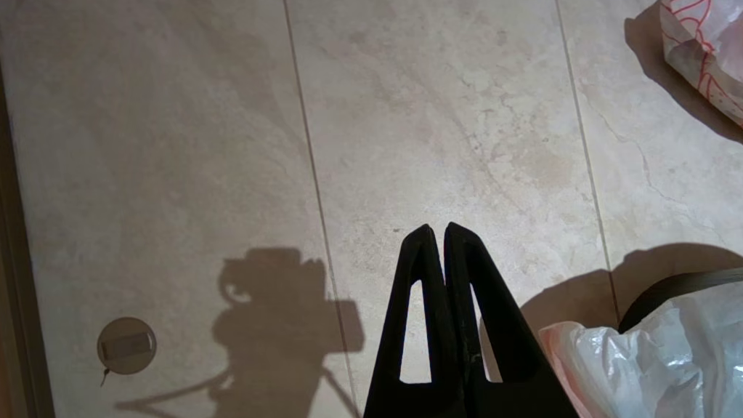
### What's the actual width across the round floor fitting seen at (x=126, y=344)? Roughly is fine.
about 60mm

### Compare the depth of the round floor fitting seen at (x=126, y=344) and the bag seen at (x=732, y=387); which is closer to the camera?
the bag

